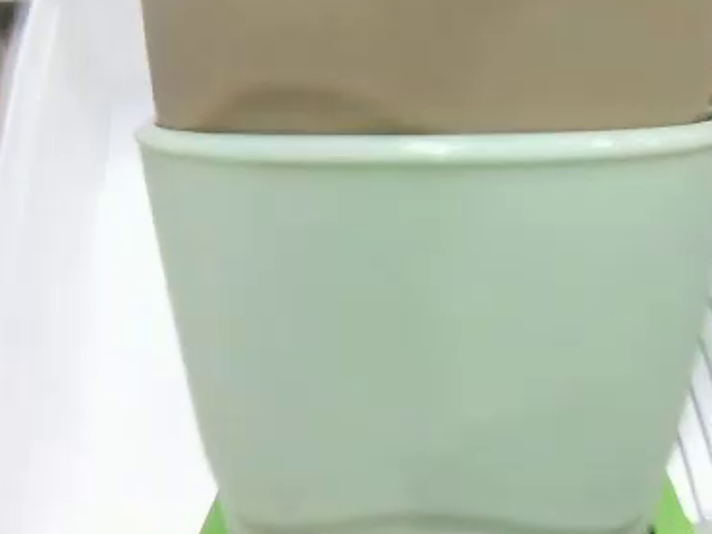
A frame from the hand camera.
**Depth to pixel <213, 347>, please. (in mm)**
about 76 millimeters

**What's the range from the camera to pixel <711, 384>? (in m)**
about 0.653 meters

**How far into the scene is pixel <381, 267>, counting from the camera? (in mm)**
about 62 millimeters

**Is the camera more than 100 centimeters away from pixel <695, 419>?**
no

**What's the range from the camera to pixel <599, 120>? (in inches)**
about 2.4 inches

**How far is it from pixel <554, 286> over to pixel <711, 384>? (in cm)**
about 69.6 centimeters

